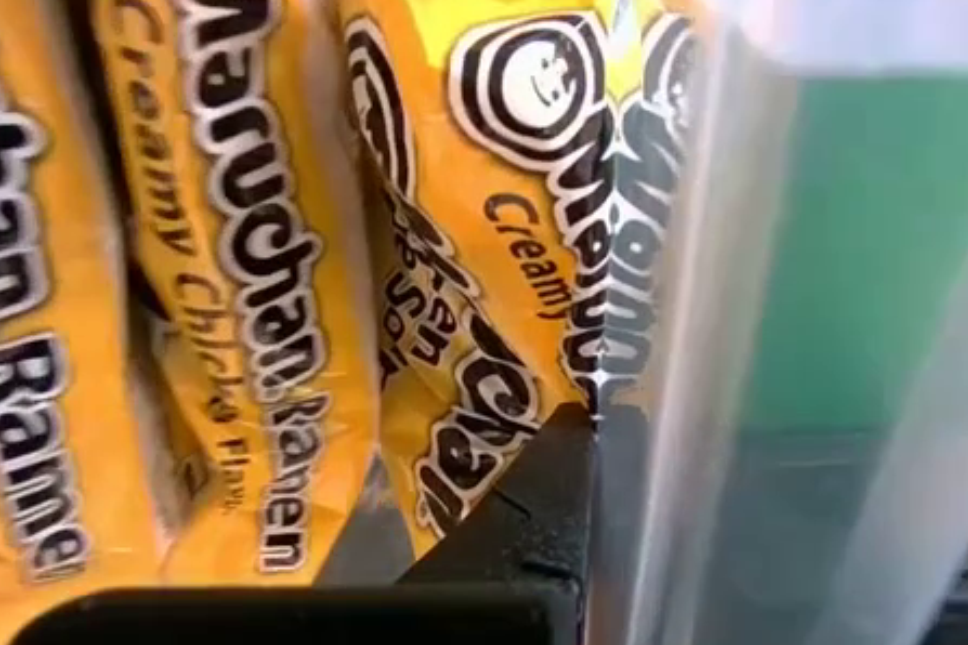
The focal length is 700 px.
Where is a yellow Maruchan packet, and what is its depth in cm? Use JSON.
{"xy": [204, 9], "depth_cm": 9.2}
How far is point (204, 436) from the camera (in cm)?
12.3
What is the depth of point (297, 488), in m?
0.130
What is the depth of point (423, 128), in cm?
9.6
